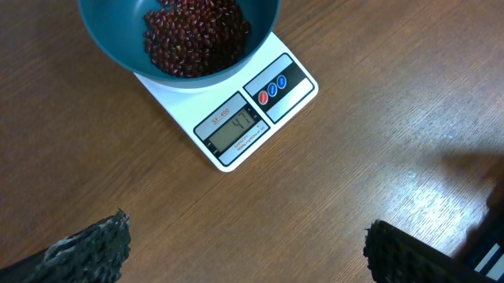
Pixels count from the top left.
alignment offset from the tool axis to the teal-blue bowl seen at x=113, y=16 - Left 0.132 meters and up 0.073 meters.
jaw tip to the scale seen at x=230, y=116 distance - 0.202 meters.
the teal-blue bowl approach depth from the gripper tips - 0.197 meters.
